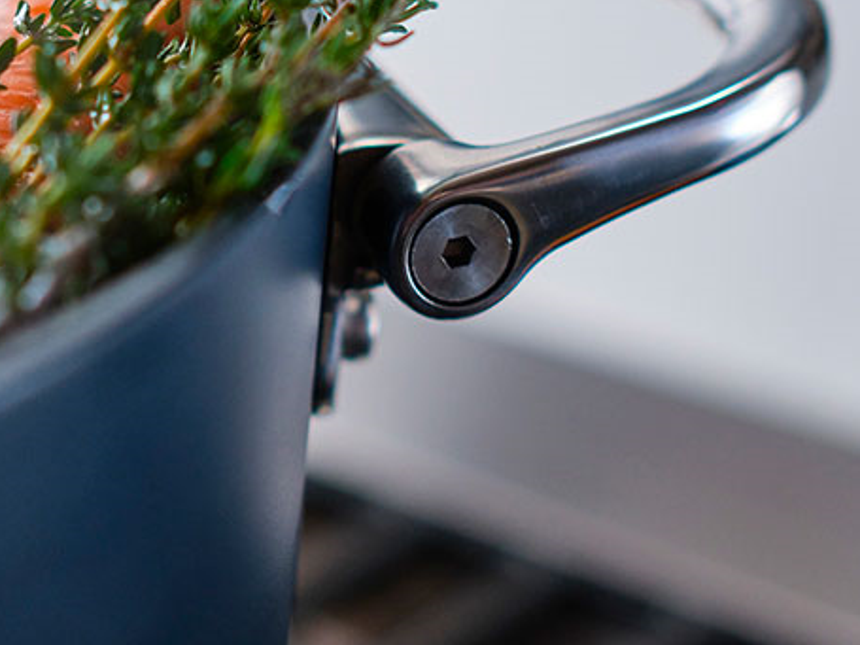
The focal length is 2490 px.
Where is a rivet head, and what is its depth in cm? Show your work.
Position in the image: (460, 252)
Endpoints: (416, 288), (503, 216)
Apparent size = √((503 - 416)² + (288 - 216)²) = 113 px
Real size ≈ 1.2 cm
Depth = focal length · real size / apparent size = 2490 · 1.2 / 113 = 26.4 cm
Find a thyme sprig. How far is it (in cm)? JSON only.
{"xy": [144, 101], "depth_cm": 24.3}
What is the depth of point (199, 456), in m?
0.233
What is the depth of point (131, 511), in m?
0.227
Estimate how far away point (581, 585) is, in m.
0.448
